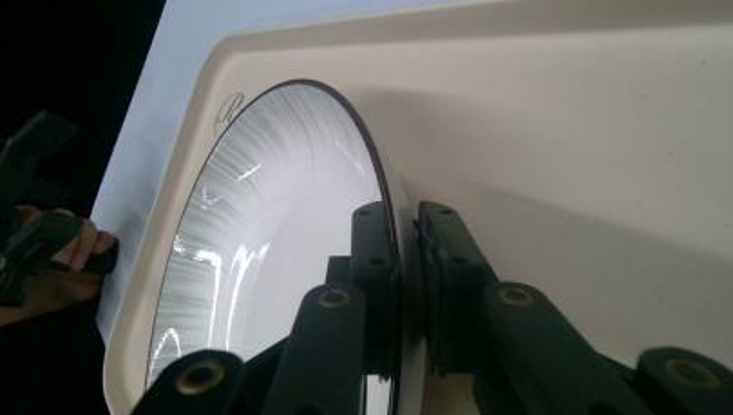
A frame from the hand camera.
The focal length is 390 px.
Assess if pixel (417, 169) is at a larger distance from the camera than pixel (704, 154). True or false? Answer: True.
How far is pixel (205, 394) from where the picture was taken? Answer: 0.052 m.
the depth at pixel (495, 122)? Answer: 0.130 m.
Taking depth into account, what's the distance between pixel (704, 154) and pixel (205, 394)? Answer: 0.115 m.
